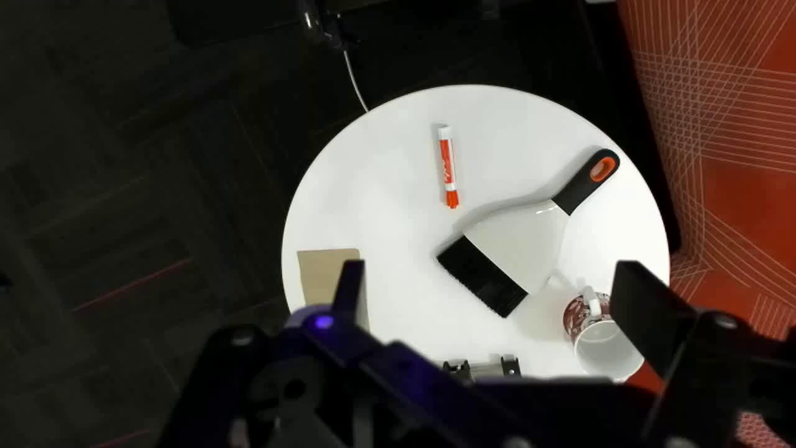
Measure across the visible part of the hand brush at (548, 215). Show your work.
Actual size ≈ 28.5 cm
Opposite edges: (470, 290), (614, 153)
Size in the image = sqrt((614 - 470)^2 + (290 - 153)^2) = 199 px
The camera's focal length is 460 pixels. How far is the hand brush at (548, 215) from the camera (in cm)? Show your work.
Depth = focal length * actual size / size in the image = 460 * 28.5 / 199 = 65.9 cm
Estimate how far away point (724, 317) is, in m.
0.117
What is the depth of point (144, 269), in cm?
160.5
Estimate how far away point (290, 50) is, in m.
1.328
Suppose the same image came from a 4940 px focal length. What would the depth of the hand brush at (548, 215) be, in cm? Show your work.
Depth = focal length * actual size / size in the image = 4940 * 28.5 / 199 = 707.5 cm
